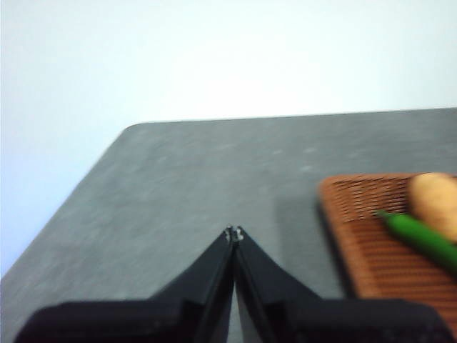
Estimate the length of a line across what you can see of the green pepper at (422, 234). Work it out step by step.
True size: about 2.9 cm
Opposite edges: (413, 248), (427, 227)
Size in the image = sqrt((427 - 413)^2 + (248 - 227)^2) = 25 px
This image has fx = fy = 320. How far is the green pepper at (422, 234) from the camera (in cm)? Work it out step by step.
Depth = focal length * true size / size in the image = 320 * 2.9 / 25 = 37.1 cm
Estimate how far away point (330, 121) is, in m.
0.774
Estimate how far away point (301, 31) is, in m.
0.708
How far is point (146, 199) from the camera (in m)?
0.540
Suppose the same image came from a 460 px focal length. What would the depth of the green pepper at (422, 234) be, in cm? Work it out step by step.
Depth = focal length * true size / size in the image = 460 * 2.9 / 25 = 53.4 cm
